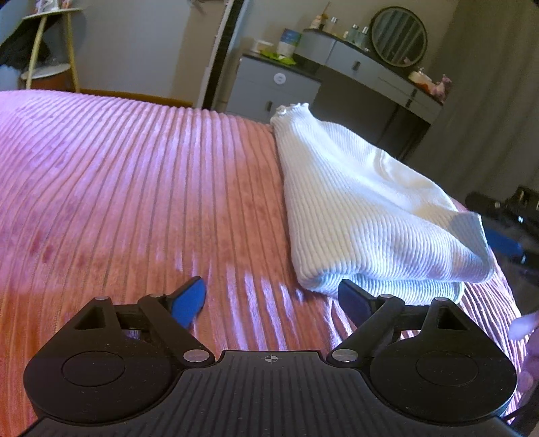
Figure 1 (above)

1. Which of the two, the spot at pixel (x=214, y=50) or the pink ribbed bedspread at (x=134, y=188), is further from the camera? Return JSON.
{"value": "spot at pixel (x=214, y=50)"}
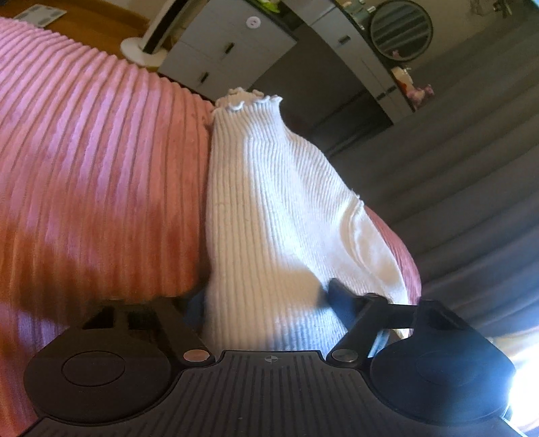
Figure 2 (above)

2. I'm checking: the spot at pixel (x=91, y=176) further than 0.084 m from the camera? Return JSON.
{"value": true}
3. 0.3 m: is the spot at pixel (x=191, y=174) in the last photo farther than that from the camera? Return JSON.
{"value": false}
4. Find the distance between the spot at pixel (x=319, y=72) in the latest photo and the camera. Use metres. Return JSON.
{"value_m": 1.339}
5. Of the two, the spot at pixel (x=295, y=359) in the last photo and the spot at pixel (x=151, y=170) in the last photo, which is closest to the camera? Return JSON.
{"value": "spot at pixel (x=295, y=359) in the last photo"}
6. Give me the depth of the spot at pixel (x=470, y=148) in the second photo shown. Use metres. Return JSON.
{"value_m": 0.883}
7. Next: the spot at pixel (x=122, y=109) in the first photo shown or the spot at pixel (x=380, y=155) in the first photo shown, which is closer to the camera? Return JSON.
{"value": "spot at pixel (x=122, y=109) in the first photo shown"}
